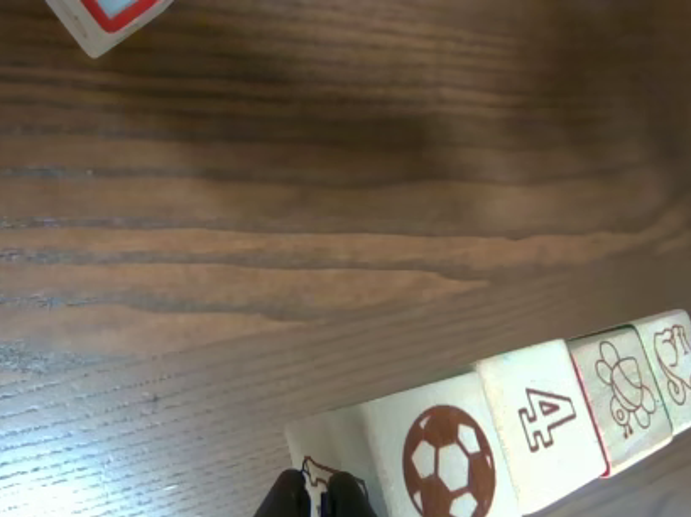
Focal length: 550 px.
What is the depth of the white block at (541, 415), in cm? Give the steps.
Physical size ~ 2.8 cm
Opposite edges: (521, 349), (566, 493)
Size in pixels = sqrt((566 - 521)**2 + (493 - 349)**2) = 151 px
Distance from the camera = focal length * physical size / size in pixels = 550 * 2.8 / 151 = 10.2 cm
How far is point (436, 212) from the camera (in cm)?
24.3
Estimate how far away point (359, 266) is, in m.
0.23
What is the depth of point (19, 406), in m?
0.17
